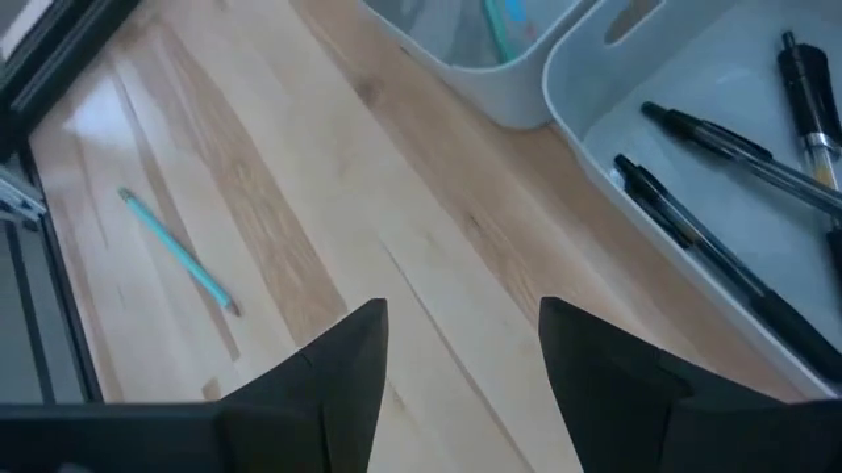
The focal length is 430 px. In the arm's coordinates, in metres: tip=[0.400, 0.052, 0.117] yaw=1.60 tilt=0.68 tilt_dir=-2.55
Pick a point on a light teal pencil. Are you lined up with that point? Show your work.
Light teal pencil: at (186, 258)
Going straight down, the gripper lands at: (538, 319)
Offset right in the picture ≈ -0.264 m
Offset up in the picture ≈ 0.047 m
Picture right, in the arm's axes = (cos(yaw), sin(yaw)) = (cos(1.60), sin(1.60)) = (-0.029, 1.000)
Picture up, in the arm's axes = (-sin(yaw), cos(yaw)) = (-1.000, -0.029)
Move = offset right × picture right + offset up × picture up = -0.264 × (-0.029, 1.000) + 0.047 × (-1.000, -0.029) = (-0.039, -0.265) m
New position = tip + move = (0.400, 0.052) + (-0.039, -0.265) = (0.361, -0.213) m
Distance to move = √((-0.039)² + (-0.265)²) = 0.268 m
Lined up (within 0.02 m)? 0.268 ≥ 0.02, so no
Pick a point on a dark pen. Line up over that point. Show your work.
Dark pen: at (772, 309)
Going straight down, the gripper lands at: (538, 319)
Offset right in the picture ≈ 0.099 m
Offset up in the picture ≈ 0.004 m
Picture right, in the arm's axes = (cos(yaw), sin(yaw)) = (cos(1.60), sin(1.60)) = (-0.029, 1.000)
Picture up, in the arm's axes = (-sin(yaw), cos(yaw)) = (-1.000, -0.029)
Move = offset right × picture right + offset up × picture up = 0.099 × (-0.029, 1.000) + 0.004 × (-1.000, -0.029) = (-0.007, 0.099) m
New position = tip + move = (0.400, 0.052) + (-0.007, 0.099) = (0.393, 0.151) m
Distance to move = √((-0.007)² + 0.099²) = 0.099 m
Already lined up (within 0.02 m)? 0.099 ≥ 0.02, so no
